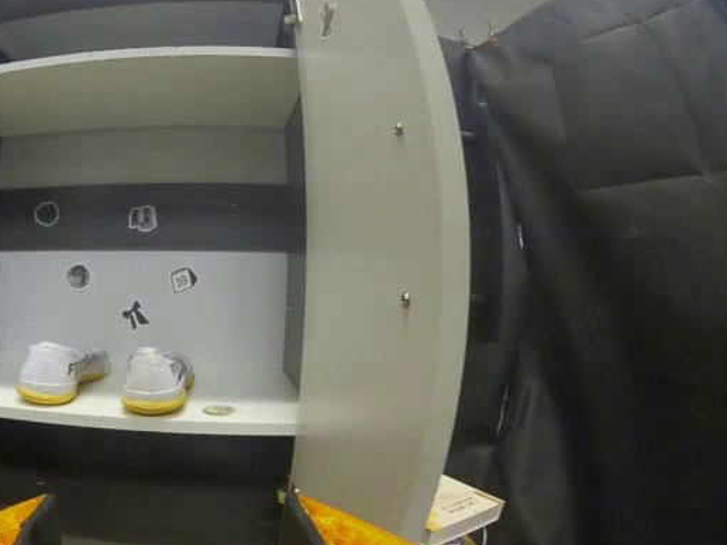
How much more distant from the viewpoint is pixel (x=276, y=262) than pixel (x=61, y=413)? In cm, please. 35 centimeters
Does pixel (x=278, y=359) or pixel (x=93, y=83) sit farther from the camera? pixel (x=278, y=359)
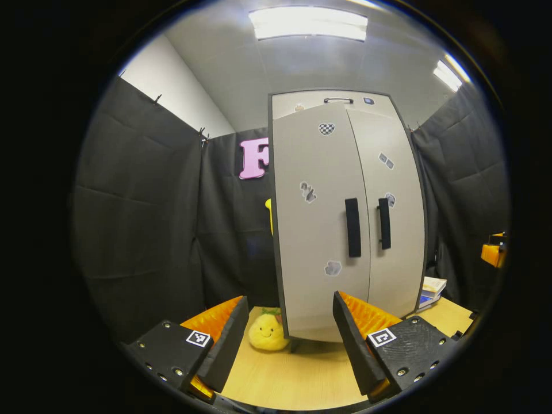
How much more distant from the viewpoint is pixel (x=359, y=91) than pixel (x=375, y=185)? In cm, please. 11 centimeters
